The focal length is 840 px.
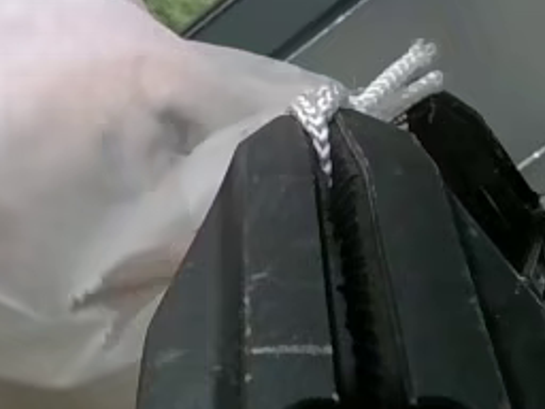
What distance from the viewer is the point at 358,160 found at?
0.082 meters

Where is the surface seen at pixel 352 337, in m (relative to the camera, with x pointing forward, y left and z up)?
(0.070, -0.006, -0.010)

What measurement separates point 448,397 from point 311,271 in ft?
0.048

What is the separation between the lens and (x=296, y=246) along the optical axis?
72mm

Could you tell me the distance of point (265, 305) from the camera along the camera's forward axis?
0.067 metres

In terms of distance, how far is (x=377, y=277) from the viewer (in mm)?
70

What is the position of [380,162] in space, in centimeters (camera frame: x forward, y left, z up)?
(8.2, -1.0, 0.4)

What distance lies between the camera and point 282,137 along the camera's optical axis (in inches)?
3.45

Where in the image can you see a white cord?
(377, 92)

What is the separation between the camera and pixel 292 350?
0.064 m

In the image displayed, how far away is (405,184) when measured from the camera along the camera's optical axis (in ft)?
0.260

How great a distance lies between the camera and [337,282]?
0.074 metres
